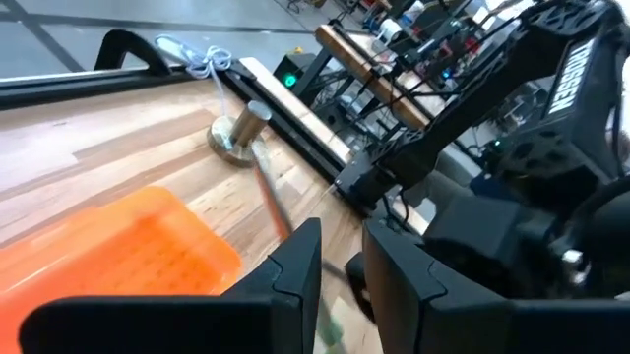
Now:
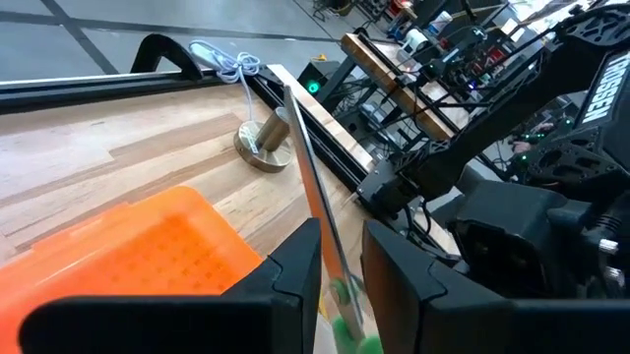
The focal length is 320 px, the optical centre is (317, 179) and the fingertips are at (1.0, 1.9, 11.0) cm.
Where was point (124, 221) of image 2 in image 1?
[91, 226]
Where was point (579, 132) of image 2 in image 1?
[547, 123]
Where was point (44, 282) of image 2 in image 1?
[8, 292]
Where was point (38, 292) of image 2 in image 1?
[3, 302]
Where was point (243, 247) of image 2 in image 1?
[221, 245]
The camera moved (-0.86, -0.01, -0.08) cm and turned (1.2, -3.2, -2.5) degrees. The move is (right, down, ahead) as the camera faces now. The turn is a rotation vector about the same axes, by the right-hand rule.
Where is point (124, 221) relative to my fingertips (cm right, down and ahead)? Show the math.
In image 1: (91, 226)
Lens distortion: small
Corrected for the turn = (91, 226) rotated by (-1.2, 3.2, 2.5) degrees = (114, 222)
Shift in x = 114 - 124 = -10 px
Pixels from centre = 114 - 317 = -203 px
Depth = (focal length × move right - pixels from centre × move ahead) / shift = (320 × (-0.86) - (-203) × (-0.08)) / (-10) = (-275.2 - 16.24) / (-10) = -291.44 / (-10) = 29.1 cm
Right of the camera ≈ -17.7 cm
Down from the camera ≈ 3.9 cm
From the fingertips = (right, down, depth) - fingertips = (-17.7, 3.9, 29.1) - (1.0, 1.9, 11.0) = (-18.7, 2.0, 18.1) cm
Would closing now pinch that exact spot? no
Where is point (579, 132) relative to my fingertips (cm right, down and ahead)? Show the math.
In image 1: (547, 123)
Lens distortion: small
Corrected for the turn = (547, 123) rotated by (-1.2, 3.2, 2.5) degrees = (577, 138)
Shift in y = 138 - 132 = 6 px, too small to triangulate
Depth by eye ≈ 26.0 cm
Right of the camera ≈ 21.6 cm
Down from the camera ≈ -3.9 cm
From the fingertips = (right, down, depth) - fingertips = (21.6, -3.9, 26.0) - (1.0, 1.9, 11.0) = (20.6, -5.8, 15.0) cm
Would closing now pinch that exact spot? no
